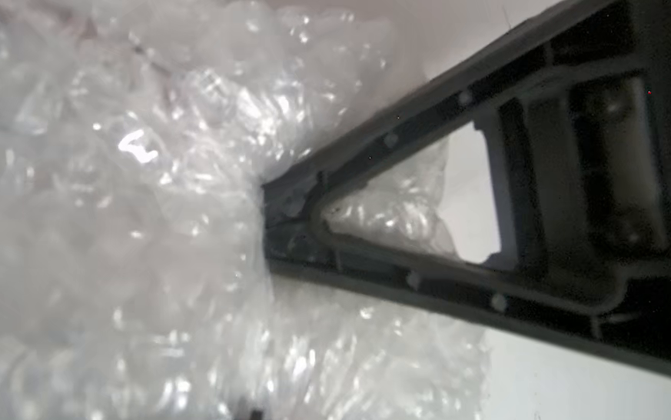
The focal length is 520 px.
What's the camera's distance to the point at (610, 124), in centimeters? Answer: 10.3 cm
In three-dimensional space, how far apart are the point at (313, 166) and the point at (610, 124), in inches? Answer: 2.1 in
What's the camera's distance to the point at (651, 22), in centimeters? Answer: 9.4 cm
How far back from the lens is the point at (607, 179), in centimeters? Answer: 10.6 cm
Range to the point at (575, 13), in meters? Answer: 0.095 m
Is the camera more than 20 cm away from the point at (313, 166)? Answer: no
